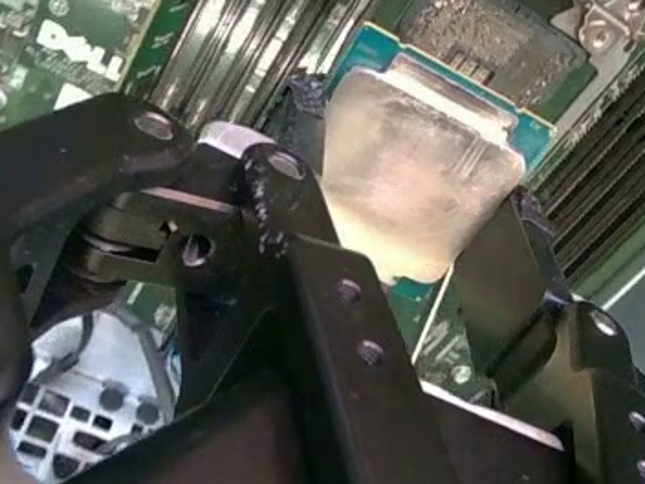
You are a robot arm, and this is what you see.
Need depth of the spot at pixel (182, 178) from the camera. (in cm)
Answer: About 10.8 centimeters from the camera.
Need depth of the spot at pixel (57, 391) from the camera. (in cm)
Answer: About 31.5 centimeters from the camera.
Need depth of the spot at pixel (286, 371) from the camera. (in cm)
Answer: About 8.1 centimeters from the camera.
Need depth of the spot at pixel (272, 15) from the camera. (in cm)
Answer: About 20.4 centimeters from the camera.
